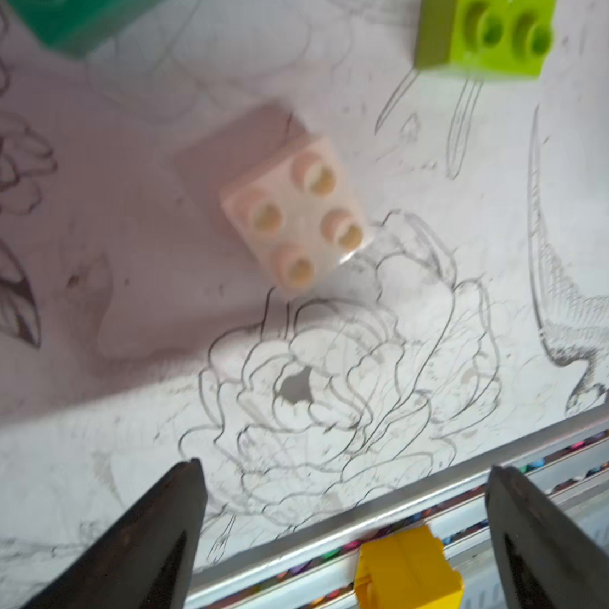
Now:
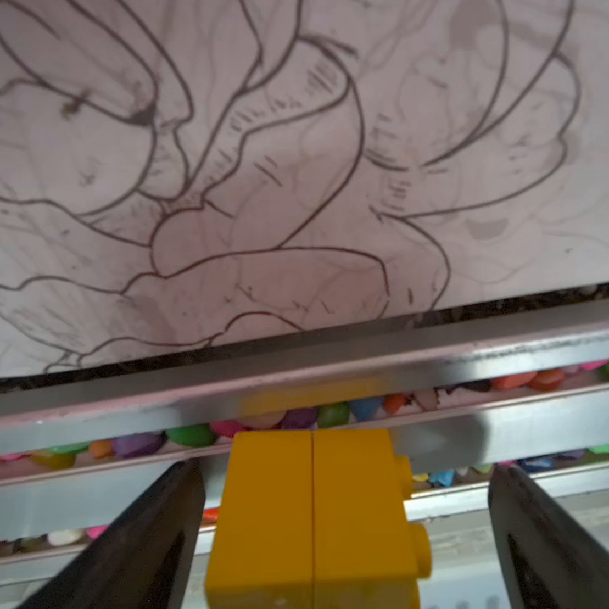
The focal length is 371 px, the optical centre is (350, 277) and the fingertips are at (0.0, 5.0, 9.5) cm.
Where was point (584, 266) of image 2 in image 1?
[503, 438]
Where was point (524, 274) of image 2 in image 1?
[482, 446]
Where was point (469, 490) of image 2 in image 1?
[466, 539]
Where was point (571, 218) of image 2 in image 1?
[499, 423]
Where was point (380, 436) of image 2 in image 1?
[424, 527]
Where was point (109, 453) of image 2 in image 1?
[289, 573]
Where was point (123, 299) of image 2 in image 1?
[324, 495]
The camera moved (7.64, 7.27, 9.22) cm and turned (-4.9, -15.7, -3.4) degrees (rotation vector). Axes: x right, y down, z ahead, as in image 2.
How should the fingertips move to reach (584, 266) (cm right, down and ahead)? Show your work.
Match in image 1: (503, 438)
Lens distortion: small, but non-square pixels can throw off triangulation
Depth ~ 8.2 cm
Right of the camera = (x - centre x) * depth / focal length = (584 - 350) * 8.2 / 371 = 5.2 cm
Down from the camera = (y - centre y) * depth / focal length = (266 - 277) * 8.2 / 371 = -0.2 cm
Offset = (right, down, depth) - fingertips = (5.2, -0.2, 8.2) - (0.0, 5.0, 9.5) = (5.2, -5.2, -1.3) cm
Is that point where the fingertips would close? no
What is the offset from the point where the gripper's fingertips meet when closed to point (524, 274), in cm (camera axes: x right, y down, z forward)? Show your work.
Match in image 1: (482, 446)
Lens distortion: small, but non-square pixels can throw off triangulation
Depth ~ 8.2 cm
Right of the camera = (x - centre x) * depth / focal length = (524 - 350) * 8.2 / 371 = 3.8 cm
Down from the camera = (y - centre y) * depth / focal length = (274 - 277) * 8.2 / 371 = -0.1 cm
Offset = (right, down, depth) - fingertips = (3.8, -0.1, 8.2) - (0.0, 5.0, 9.5) = (3.8, -5.1, -1.3) cm
Is that point where the fingertips would close? no
